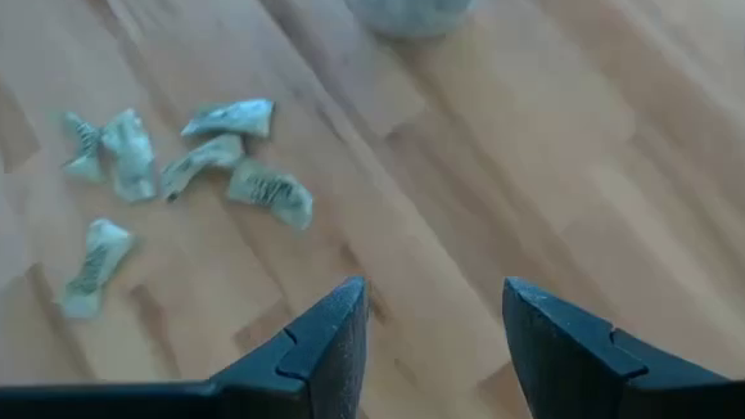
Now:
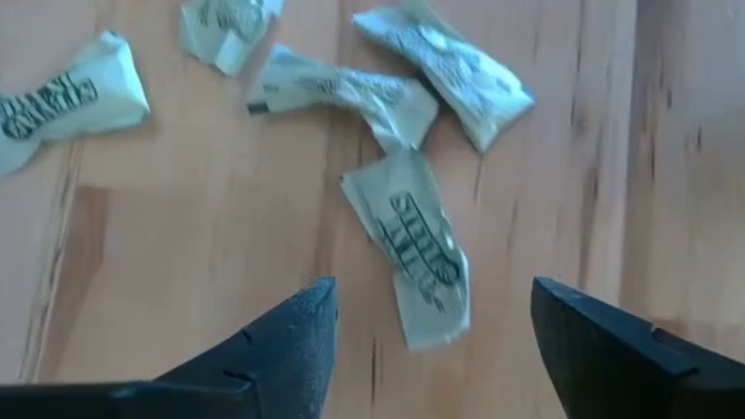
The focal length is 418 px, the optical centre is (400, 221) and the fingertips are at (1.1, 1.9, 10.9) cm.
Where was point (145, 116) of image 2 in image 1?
[132, 240]
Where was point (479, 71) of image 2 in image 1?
[242, 109]
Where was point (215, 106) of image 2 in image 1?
[156, 212]
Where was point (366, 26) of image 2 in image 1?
[189, 131]
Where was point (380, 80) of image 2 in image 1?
[207, 144]
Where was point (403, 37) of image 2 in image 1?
[205, 123]
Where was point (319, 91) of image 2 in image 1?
[188, 167]
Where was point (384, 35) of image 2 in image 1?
[196, 129]
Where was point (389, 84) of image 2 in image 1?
[213, 142]
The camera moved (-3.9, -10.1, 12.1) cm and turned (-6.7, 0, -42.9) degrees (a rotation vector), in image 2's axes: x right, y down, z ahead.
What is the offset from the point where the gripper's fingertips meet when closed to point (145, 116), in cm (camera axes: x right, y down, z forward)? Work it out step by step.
Same point in image 1: (132, 240)
Lens distortion: small
Corrected for the turn = (132, 240) rotated by (6.7, 0, 42.9) degrees = (203, 2)
Disparity in y = 2 - 116 = -114 px
Pixels from centre = 2 - 221 = -219 px
Depth = (focal length · move down - pixels from centre · move ahead) / disparity = (418 · (-10.1) - (-219) · 12.1) / (-114) = (-4221.8 - (-2649.9)) / (-114) = -1571.9 / (-114) = 13.8 cm
Right of the camera = (x - centre x) · depth / focal length = (145 - 400) · 13.8 / 418 = -8.4 cm
Down from the camera = (y - centre y) · depth / focal length = (116 - 221) · 13.8 / 418 = -3.5 cm
From the fingertips = (right, down, depth) - fingertips = (-8.4, -3.5, 13.8) - (1.1, 1.9, 10.9) = (-9.5, -5.4, 2.9) cm
Is that point where the fingertips would close? no
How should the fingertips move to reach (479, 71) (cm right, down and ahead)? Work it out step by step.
Same point in image 1: (242, 109)
Lens distortion: small
Corrected for the turn = (242, 109) rotated by (6.7, 0, 42.9) degrees = (377, -24)
Disparity in x = 377 - 479 = -102 px
Pixels from centre = 377 - 400 = -23 px
Depth = (focal length · move right - pixels from centre · move ahead) / disparity = (418 · (-3.9) - (-23) · 12.1) / (-102) = (-1630.2 - (-278.3)) / (-102) = -1351.9 / (-102) = 13.3 cm
Right of the camera = (x - centre x) · depth / focal length = (479 - 400) · 13.3 / 418 = 2.5 cm
Down from the camera = (y - centre y) · depth / focal length = (71 - 221) · 13.3 / 418 = -4.8 cm
From the fingertips = (right, down, depth) - fingertips = (2.5, -4.8, 13.3) - (1.1, 1.9, 10.9) = (1.4, -6.7, 2.4) cm
Is that point where the fingertips would close? no
